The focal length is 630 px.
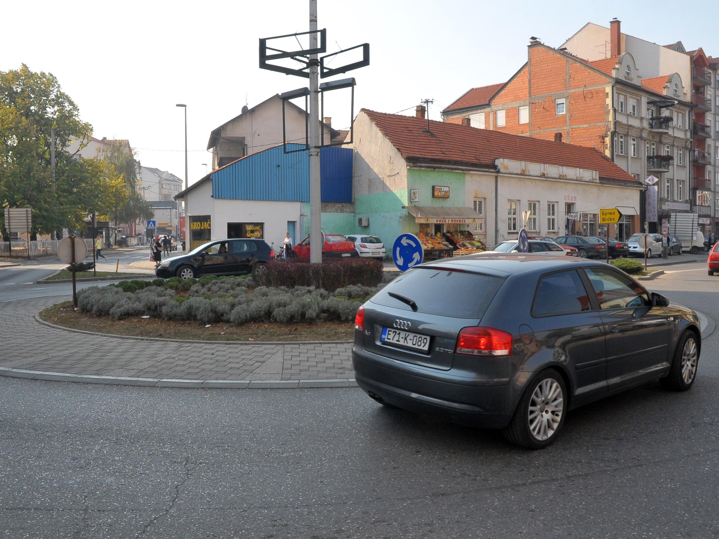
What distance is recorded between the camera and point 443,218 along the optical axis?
35.2 m

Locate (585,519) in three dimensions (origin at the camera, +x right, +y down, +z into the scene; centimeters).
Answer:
(129, 143, 361)

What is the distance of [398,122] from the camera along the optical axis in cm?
3798

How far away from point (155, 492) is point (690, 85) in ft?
228

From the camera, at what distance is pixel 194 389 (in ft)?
21.9

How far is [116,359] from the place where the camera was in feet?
26.7

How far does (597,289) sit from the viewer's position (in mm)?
5496

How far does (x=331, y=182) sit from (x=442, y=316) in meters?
33.8

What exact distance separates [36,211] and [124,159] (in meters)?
37.8

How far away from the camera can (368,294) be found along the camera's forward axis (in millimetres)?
12215

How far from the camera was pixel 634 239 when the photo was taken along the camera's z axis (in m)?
39.5

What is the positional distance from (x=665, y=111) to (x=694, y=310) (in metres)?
51.9

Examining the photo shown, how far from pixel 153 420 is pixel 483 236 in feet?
113

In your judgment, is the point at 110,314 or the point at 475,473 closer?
the point at 475,473

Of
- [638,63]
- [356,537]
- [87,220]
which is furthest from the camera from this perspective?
[638,63]

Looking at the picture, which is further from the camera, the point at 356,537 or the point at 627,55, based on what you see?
the point at 627,55

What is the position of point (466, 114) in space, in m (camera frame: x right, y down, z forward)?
(10.55, -15.28, 62.16)

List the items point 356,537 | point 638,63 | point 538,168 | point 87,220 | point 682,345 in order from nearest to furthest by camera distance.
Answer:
point 356,537 → point 682,345 → point 538,168 → point 87,220 → point 638,63

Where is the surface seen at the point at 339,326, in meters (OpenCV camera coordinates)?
(-0.32, 0.91, 10.04)

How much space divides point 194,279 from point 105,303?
3.77m

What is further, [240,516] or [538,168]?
[538,168]

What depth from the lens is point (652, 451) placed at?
4.76 metres

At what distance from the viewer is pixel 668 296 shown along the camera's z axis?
1646 cm
